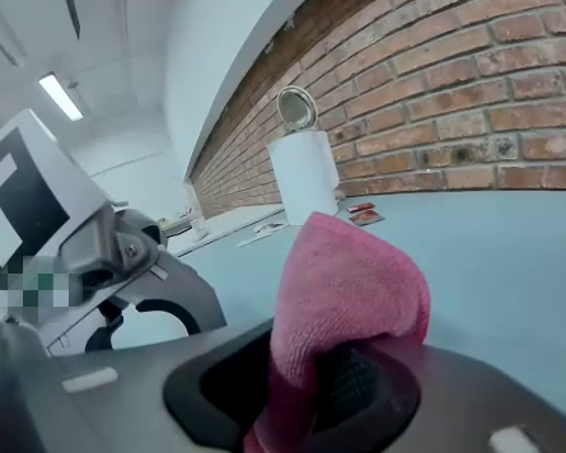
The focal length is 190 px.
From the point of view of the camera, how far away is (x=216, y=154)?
164.1cm

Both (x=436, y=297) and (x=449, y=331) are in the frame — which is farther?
(x=436, y=297)

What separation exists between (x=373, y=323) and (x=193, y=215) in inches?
36.39

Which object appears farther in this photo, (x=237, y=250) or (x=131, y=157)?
(x=131, y=157)

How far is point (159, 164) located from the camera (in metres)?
3.20

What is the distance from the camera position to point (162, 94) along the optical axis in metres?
2.58

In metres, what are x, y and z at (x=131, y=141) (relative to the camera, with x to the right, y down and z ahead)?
(-2.823, -1.549, 2.929)

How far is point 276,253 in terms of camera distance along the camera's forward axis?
0.36 metres

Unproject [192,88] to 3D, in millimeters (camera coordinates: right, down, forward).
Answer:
(-681, -1013, 1185)

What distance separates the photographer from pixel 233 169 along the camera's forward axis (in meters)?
1.43

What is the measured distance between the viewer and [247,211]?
1.10 m

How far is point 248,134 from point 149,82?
290.2 centimetres

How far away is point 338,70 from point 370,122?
0.632ft

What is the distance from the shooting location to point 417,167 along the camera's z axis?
1.309 ft

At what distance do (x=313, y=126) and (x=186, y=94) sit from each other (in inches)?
60.39

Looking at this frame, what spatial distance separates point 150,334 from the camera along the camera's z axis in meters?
0.22

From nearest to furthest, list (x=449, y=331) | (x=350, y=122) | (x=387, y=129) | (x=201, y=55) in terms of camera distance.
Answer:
(x=449, y=331) → (x=387, y=129) → (x=350, y=122) → (x=201, y=55)

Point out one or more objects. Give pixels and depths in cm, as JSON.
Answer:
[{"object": "pink cloth", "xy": [344, 274], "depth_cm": 8.5}]
